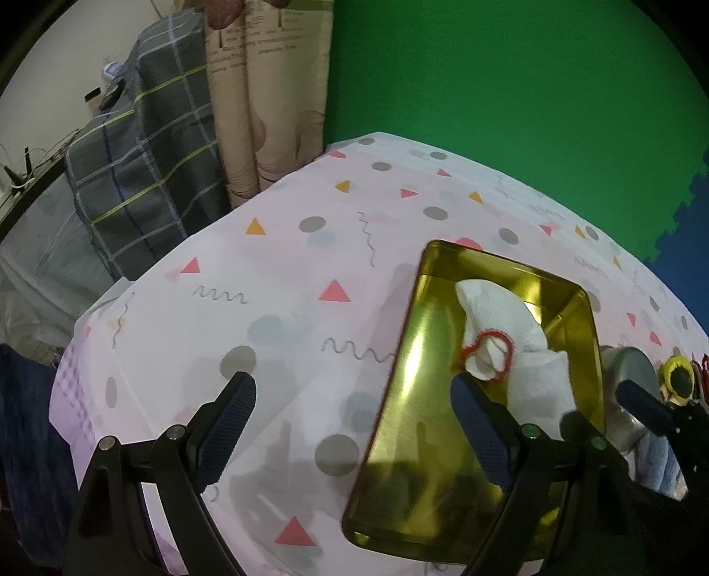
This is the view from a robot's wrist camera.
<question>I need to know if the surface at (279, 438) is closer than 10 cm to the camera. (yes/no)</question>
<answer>No</answer>
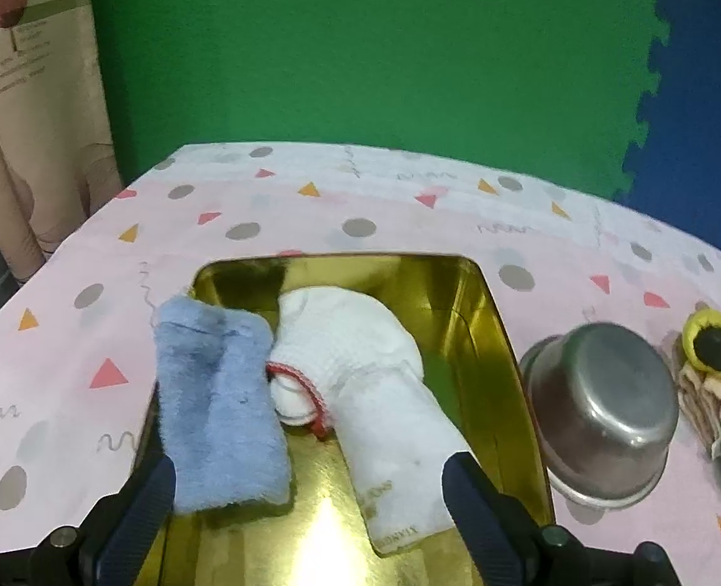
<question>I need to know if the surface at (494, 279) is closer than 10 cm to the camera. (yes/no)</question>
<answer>No</answer>
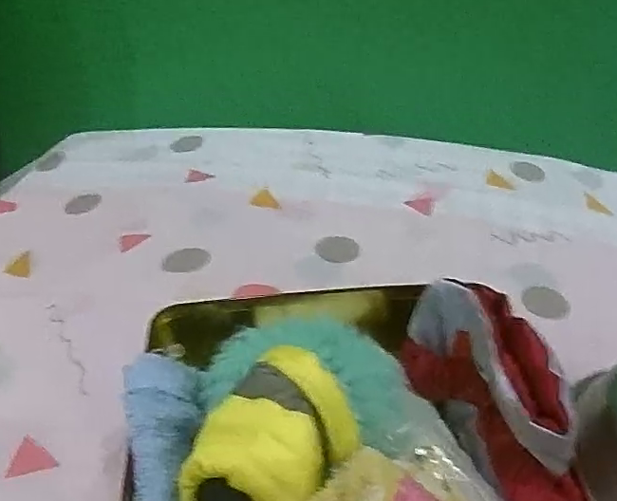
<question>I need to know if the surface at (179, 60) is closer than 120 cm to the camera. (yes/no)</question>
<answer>Yes</answer>
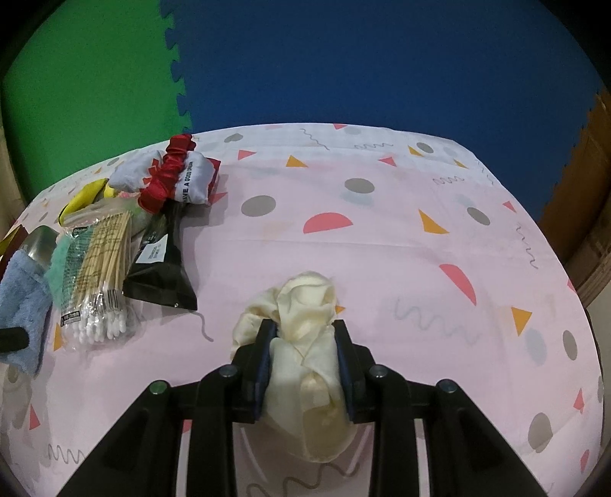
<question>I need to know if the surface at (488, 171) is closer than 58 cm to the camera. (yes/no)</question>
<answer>Yes</answer>
